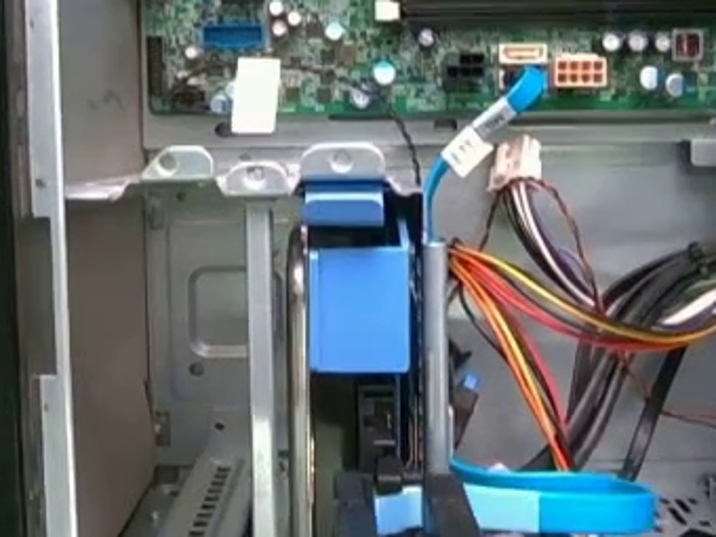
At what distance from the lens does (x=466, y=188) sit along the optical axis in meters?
0.323

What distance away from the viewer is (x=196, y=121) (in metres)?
0.314

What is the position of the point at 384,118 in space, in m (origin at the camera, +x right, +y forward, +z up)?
(0.010, 0.312, 0.057)

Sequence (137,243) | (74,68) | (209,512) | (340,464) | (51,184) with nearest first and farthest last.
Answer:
(51,184) < (340,464) < (74,68) < (209,512) < (137,243)

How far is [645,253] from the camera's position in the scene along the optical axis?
1.080 feet

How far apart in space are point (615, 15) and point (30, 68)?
217mm

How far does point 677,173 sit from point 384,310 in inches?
7.62

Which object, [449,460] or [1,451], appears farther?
[449,460]

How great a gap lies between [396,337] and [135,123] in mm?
172

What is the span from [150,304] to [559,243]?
163 millimetres

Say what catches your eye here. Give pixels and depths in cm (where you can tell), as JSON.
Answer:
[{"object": "disk", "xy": [359, 306], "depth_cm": 17.7}, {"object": "blue flat cable", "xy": [550, 500]}]

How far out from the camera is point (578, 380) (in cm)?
28.2

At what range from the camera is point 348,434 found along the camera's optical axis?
18.6 cm

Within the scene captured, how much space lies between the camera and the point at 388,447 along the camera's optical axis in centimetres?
18.7

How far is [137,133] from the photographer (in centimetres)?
31.1

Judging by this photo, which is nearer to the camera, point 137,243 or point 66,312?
point 66,312

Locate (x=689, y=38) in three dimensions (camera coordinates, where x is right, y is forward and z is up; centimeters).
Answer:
(12.1, 30.0, 8.4)

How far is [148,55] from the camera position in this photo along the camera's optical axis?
0.303 metres
